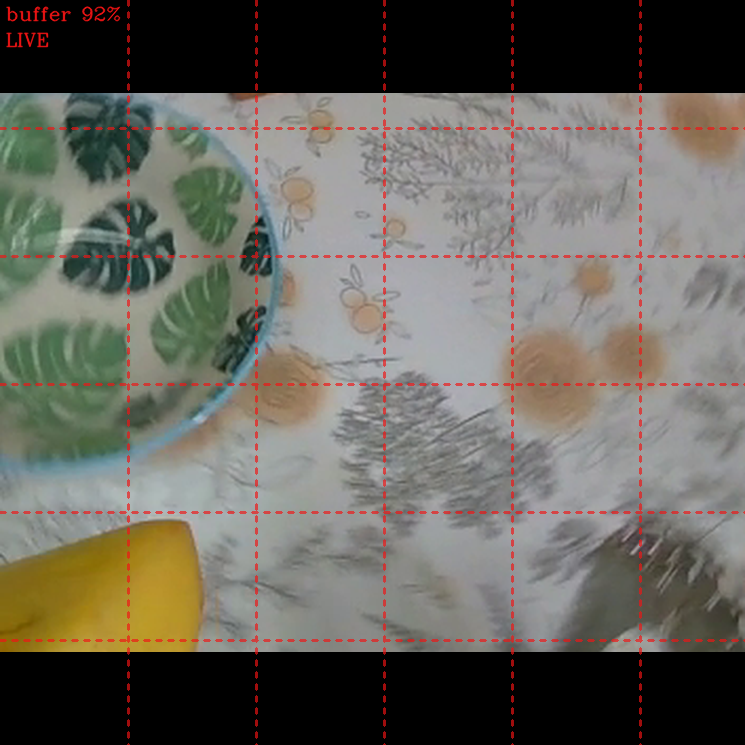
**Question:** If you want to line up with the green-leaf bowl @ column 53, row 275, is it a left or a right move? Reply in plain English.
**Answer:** The answer is left.

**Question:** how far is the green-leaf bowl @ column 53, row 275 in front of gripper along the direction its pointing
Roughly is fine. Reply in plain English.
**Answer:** Still 181 mm.

